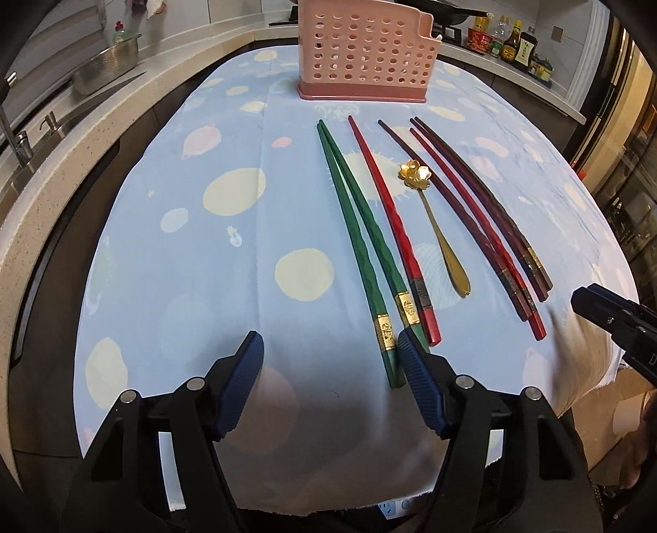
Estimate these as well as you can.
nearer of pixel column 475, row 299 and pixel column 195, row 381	pixel column 195, row 381
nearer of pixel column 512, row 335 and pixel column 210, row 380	pixel column 210, row 380
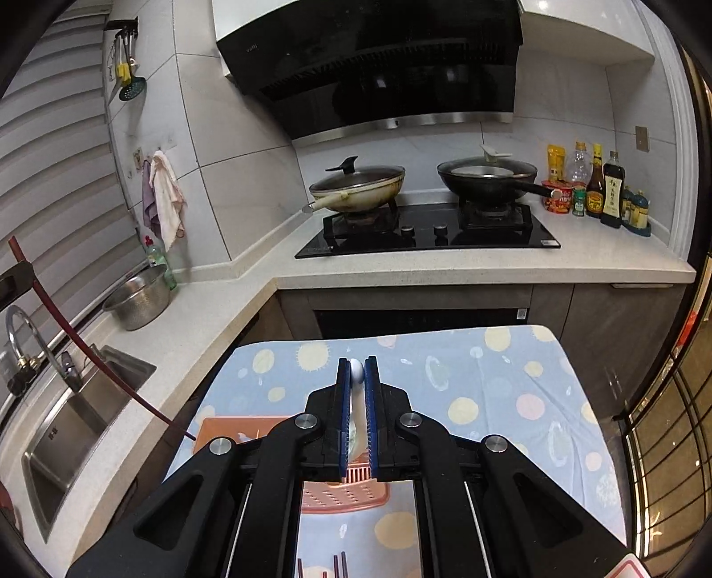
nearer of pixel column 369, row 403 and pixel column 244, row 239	pixel column 369, row 403
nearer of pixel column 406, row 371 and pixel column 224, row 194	pixel column 406, row 371
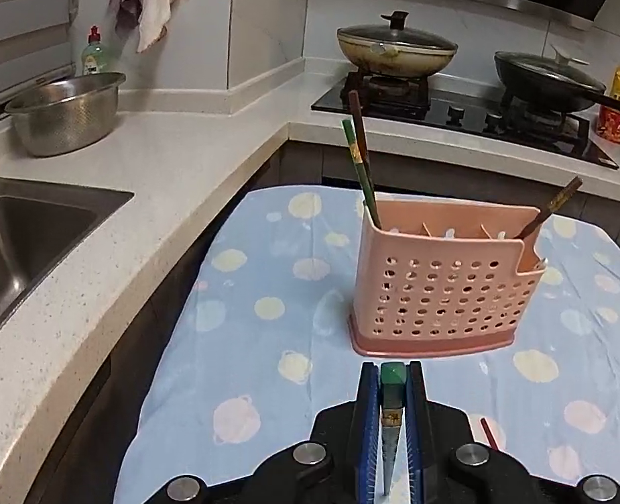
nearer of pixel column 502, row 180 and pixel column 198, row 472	pixel column 198, row 472
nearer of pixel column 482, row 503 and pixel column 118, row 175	pixel column 482, row 503
